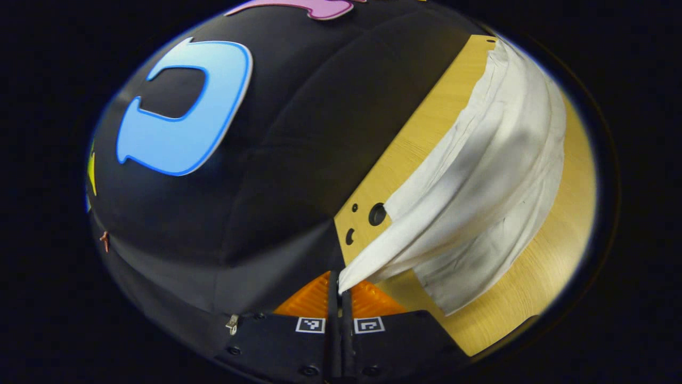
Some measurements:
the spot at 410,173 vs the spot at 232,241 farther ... The spot at 232,241.
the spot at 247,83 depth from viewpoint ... 18 centimeters.
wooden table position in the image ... 421,144
